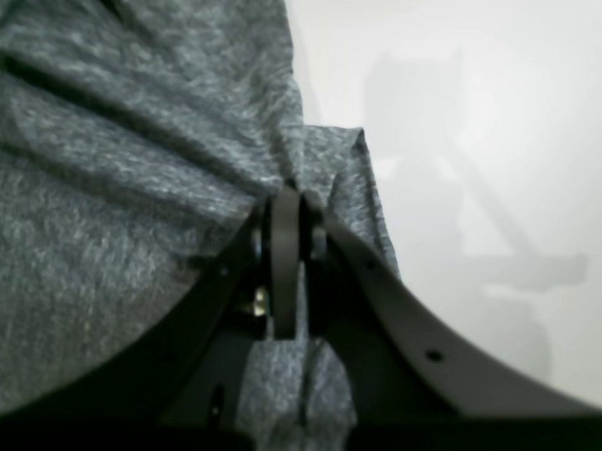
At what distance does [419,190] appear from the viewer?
0.15 m

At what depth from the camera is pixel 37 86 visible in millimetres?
122

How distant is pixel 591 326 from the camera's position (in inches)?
5.71

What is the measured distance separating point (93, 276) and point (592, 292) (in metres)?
0.20

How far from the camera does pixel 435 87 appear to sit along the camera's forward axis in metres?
0.15

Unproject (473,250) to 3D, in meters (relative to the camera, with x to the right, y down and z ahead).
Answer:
(0.072, 0.010, 0.145)

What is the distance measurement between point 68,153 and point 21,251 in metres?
0.04

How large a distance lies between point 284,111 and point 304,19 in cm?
5.3

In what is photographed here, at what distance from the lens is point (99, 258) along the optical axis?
0.405 feet

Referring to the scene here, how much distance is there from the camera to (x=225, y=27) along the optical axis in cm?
12.5

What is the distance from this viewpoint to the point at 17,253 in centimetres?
12.2

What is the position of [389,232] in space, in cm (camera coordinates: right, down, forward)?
(3.7, 0.3, 14.7)

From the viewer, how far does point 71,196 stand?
12.4 cm

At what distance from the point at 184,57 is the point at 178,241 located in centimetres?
6.7

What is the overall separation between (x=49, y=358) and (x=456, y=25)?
208 millimetres

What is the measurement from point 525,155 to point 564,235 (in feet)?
0.12

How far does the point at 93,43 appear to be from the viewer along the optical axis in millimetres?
123

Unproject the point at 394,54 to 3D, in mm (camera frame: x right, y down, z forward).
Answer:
(40, -73, 147)
